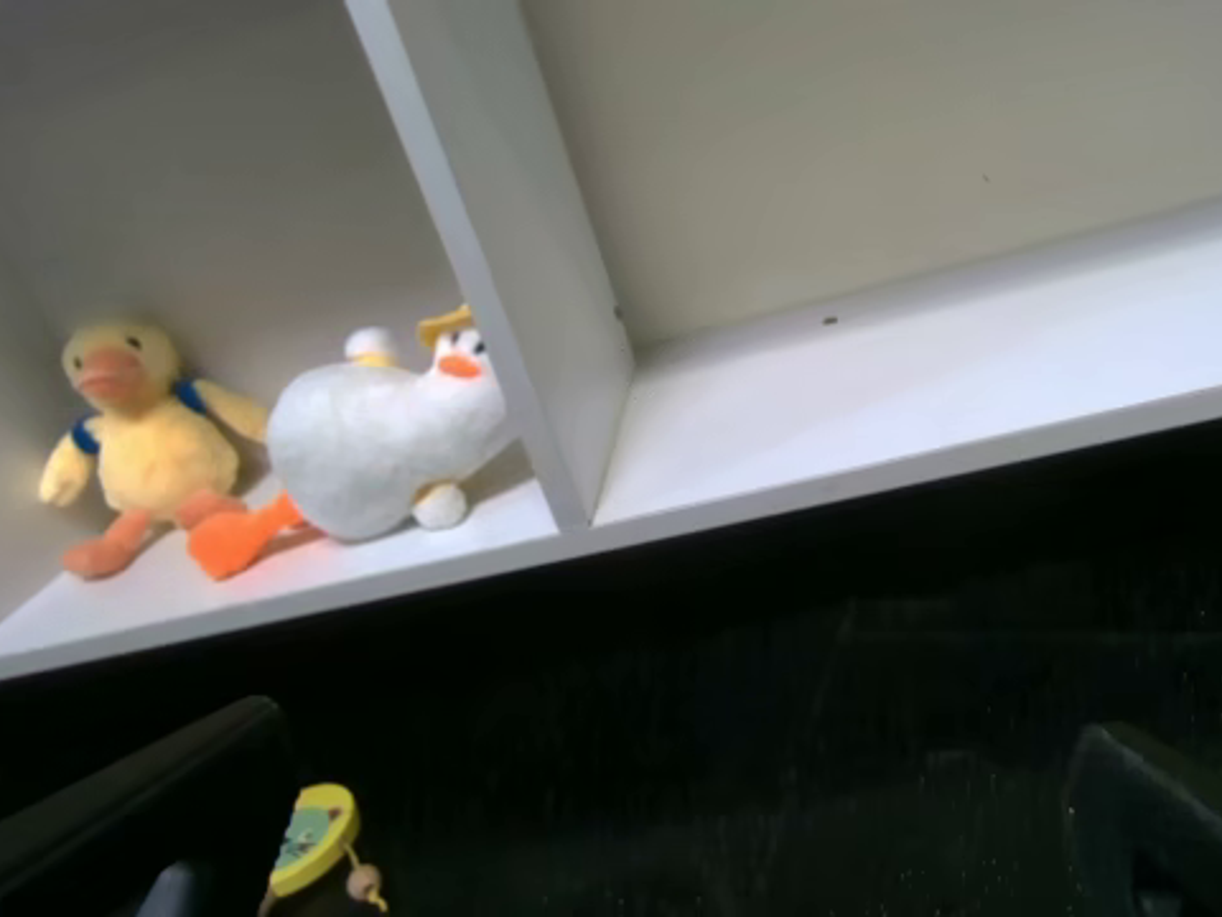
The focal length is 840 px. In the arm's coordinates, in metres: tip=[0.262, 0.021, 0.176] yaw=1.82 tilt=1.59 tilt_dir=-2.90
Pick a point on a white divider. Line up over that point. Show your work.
White divider: at (492, 255)
Spot straight below the gripper: below the image
Offset right in the image ≈ -0.066 m
Offset up in the image ≈ 0.206 m
Image right, in the arm's axes = (cos(yaw), sin(yaw)) = (cos(1.82), sin(1.82)) = (-0.247, 0.969)
Image up, in the arm's axes = (-sin(yaw), cos(yaw)) = (-0.969, -0.247)
Move = offset right · image right + offset up · image up = -0.066 · (-0.247, 0.969) + 0.206 · (-0.969, -0.247) = (-0.183, -0.115) m
Goal = tip + move = (0.262, 0.021) + (-0.183, -0.115) = (0.079, -0.094) m
Length of the move = √((-0.183)² + (-0.115)²) = 0.216 m
Lined up already (within 0.02 m)? 0.216 ≥ 0.02, so no
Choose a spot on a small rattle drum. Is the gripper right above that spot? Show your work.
Small rattle drum: at (316, 841)
Spot straight below the gripper: below the image
Offset right in the image ≈ -0.202 m
Offset up in the image ≈ 0.140 m
Image right, in the arm's axes = (cos(yaw), sin(yaw)) = (cos(1.82), sin(1.82)) = (-0.247, 0.969)
Image up, in the arm's axes = (-sin(yaw), cos(yaw)) = (-0.969, -0.247)
Move = offset right · image right + offset up · image up = -0.202 · (-0.247, 0.969) + 0.140 · (-0.969, -0.247) = (-0.086, -0.230) m
Goal = tip + move = (0.262, 0.021) + (-0.086, -0.230) = (0.176, -0.209) m
Length of the move = √((-0.086)² + (-0.230)²) = 0.246 m
Lined up (within 0.02 m)? 0.246 ≥ 0.02, so no
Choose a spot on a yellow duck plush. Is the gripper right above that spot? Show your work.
Yellow duck plush: at (136, 447)
Spot straight below the gripper: below the image
Offset right in the image ≈ -0.311 m
Offset up in the image ≈ 0.301 m
Image right, in the arm's axes = (cos(yaw), sin(yaw)) = (cos(1.82), sin(1.82)) = (-0.247, 0.969)
Image up, in the arm's axes = (-sin(yaw), cos(yaw)) = (-0.969, -0.247)
Move = offset right · image right + offset up · image up = -0.311 · (-0.247, 0.969) + 0.301 · (-0.969, -0.247) = (-0.215, -0.376) m
Goal = tip + move = (0.262, 0.021) + (-0.215, -0.376) = (0.047, -0.355) m
Length of the move = √((-0.215)² + (-0.376)²) = 0.433 m
Lined up (within 0.02 m)? 0.433 ≥ 0.02, so no
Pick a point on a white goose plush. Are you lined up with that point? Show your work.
White goose plush: at (390, 436)
Spot straight below the gripper: below the image
Offset right in the image ≈ -0.142 m
Offset up in the image ≈ 0.228 m
Image right, in the arm's axes = (cos(yaw), sin(yaw)) = (cos(1.82), sin(1.82)) = (-0.247, 0.969)
Image up, in the arm's axes = (-sin(yaw), cos(yaw)) = (-0.969, -0.247)
Move = offset right · image right + offset up · image up = -0.142 · (-0.247, 0.969) + 0.228 · (-0.969, -0.247) = (-0.186, -0.194) m
Goal = tip + move = (0.262, 0.021) + (-0.186, -0.194) = (0.076, -0.173) m
Length of the move = √((-0.186)² + (-0.194)²) = 0.269 m
Lined up (within 0.02 m)? 0.269 ≥ 0.02, so no
